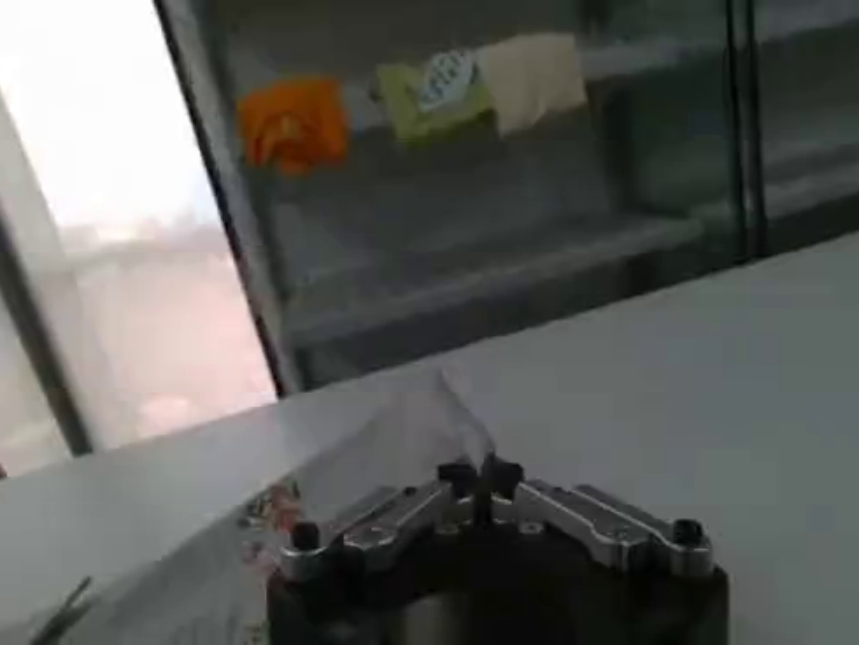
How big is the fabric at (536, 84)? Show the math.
True size: about 15.0 cm
Edge pixels: (520, 36), (547, 114)
Size in pixels = sqrt((547 - 520)^2 + (114 - 36)^2) = 83 px
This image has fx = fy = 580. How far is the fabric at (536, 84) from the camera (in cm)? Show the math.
Distance from the camera = focal length * true size / size in pixels = 580 * 15.0 / 83 = 104.8 cm
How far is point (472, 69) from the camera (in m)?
1.058
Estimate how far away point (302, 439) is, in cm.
48.3
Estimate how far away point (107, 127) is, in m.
1.464
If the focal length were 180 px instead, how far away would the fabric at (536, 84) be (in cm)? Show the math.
Distance from the camera = focal length * true size / size in pixels = 180 * 15.0 / 83 = 32.5 cm
